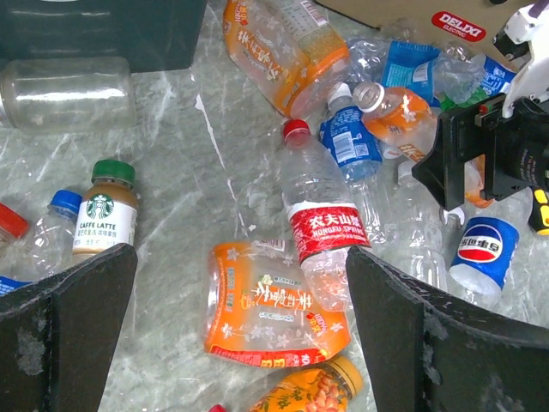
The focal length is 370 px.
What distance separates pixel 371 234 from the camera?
0.46 m

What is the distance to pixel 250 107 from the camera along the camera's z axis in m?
0.46

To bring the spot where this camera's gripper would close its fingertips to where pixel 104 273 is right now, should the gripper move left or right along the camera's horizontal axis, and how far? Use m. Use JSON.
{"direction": "left", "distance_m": 0.040}

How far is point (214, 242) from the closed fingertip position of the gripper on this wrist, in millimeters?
258

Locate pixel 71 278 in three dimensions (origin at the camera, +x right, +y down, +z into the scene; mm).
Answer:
(-56, 20, 99)

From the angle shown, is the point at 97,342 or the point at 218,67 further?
the point at 218,67

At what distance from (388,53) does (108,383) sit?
0.48 metres

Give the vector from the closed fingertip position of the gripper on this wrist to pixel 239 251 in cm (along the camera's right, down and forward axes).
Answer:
(-1.8, 2.4, 19.3)

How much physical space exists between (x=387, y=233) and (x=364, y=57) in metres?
0.22

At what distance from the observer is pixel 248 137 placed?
45.0cm

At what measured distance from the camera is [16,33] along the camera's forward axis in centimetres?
31.8

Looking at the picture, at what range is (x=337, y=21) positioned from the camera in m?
0.55

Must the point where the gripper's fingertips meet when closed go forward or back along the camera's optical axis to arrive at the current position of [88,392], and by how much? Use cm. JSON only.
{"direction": "back", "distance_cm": 4.4}

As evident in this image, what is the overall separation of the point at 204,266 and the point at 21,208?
0.629ft

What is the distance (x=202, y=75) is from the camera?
457 millimetres

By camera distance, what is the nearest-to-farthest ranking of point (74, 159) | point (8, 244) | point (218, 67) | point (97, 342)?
point (97, 342), point (8, 244), point (74, 159), point (218, 67)

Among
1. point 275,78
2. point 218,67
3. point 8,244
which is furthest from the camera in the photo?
point 218,67

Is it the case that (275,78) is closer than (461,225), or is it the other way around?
(275,78)

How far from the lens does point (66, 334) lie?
0.09 metres

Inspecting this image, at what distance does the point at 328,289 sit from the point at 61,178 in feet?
0.96

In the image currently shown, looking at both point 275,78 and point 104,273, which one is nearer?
point 104,273

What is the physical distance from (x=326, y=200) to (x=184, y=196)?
15.6cm

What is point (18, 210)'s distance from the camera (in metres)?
0.35

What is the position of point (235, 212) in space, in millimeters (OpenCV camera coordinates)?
(-44, 7, 417)

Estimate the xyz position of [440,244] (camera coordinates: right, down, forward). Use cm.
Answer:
(21.3, 4.9, 48.5)

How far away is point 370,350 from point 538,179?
269mm

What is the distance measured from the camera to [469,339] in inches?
2.60
